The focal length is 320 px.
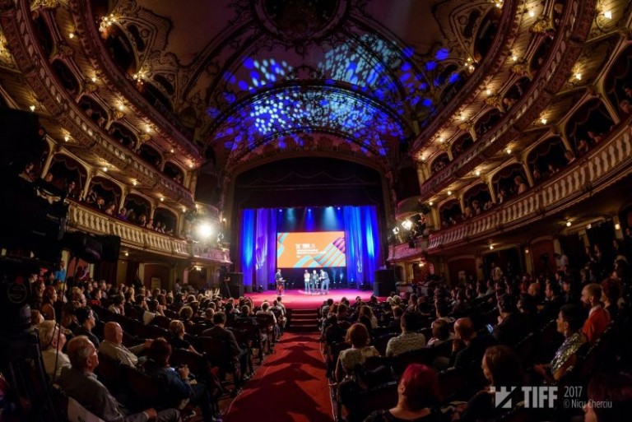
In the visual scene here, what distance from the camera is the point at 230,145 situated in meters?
20.5

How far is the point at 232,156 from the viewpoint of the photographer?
21.0 meters

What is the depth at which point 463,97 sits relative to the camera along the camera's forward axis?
13180mm

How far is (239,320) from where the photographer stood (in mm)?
6566

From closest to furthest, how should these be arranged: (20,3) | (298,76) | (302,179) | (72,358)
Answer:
(72,358), (20,3), (298,76), (302,179)

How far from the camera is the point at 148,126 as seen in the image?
14.5 meters

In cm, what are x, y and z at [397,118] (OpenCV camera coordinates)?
(465, -523, 1833)

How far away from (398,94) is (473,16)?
203 inches

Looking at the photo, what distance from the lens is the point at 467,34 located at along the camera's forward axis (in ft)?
45.1

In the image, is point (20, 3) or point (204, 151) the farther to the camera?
point (204, 151)

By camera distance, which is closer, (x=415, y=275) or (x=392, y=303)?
(x=392, y=303)

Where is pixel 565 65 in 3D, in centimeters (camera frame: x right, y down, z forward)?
(611, -356, 789)

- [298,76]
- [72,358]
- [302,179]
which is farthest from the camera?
[302,179]

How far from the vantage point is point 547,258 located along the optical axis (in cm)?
1149

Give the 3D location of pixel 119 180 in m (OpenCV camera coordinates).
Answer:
(-8.24, -1.28, 13.56)

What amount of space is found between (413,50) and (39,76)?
47.9 ft

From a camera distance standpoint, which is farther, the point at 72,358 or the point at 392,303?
the point at 392,303

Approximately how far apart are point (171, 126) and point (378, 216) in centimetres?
1338

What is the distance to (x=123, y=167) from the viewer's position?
12.0 m

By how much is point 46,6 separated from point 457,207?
17758 mm

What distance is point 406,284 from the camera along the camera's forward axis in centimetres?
1611

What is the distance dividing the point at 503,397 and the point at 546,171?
1234cm

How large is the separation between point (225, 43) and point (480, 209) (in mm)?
14270
